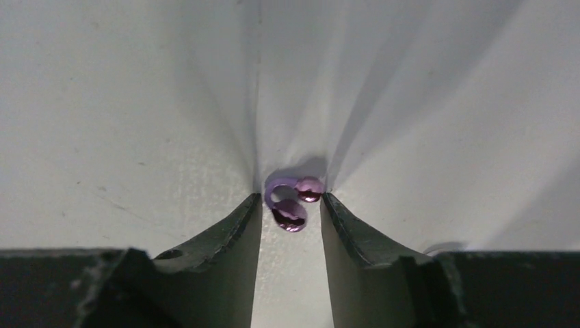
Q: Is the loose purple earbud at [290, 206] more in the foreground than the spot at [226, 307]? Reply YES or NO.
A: NO
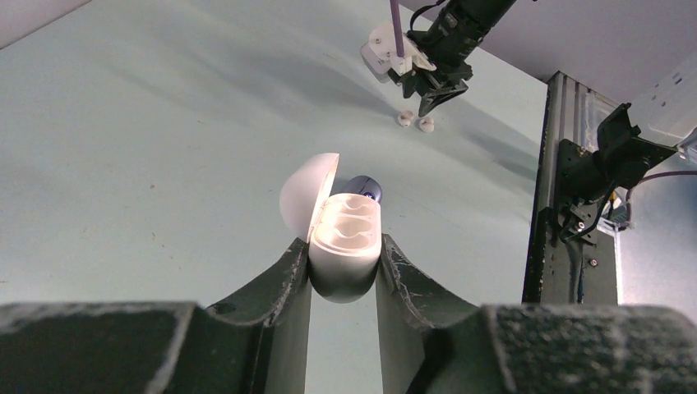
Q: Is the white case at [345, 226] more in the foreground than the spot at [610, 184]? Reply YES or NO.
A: YES
